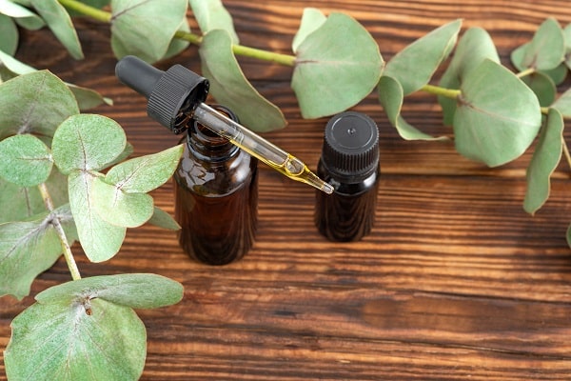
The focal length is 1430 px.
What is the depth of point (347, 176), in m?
0.565
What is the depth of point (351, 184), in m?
0.565
